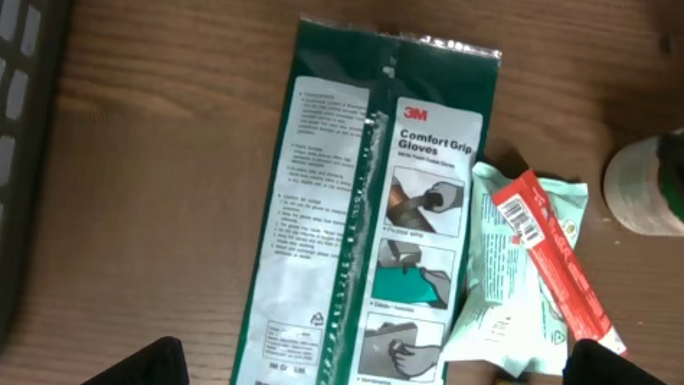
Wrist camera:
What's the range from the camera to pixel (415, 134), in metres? Around 0.306 metres.
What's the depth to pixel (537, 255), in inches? The depth is 11.0 inches.
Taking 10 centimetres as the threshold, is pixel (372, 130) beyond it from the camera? Yes
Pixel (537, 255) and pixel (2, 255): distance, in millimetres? Around 311 millimetres.
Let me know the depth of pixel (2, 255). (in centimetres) I'd say 27.3 centimetres.
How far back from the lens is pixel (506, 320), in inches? Estimated at 10.9 inches.
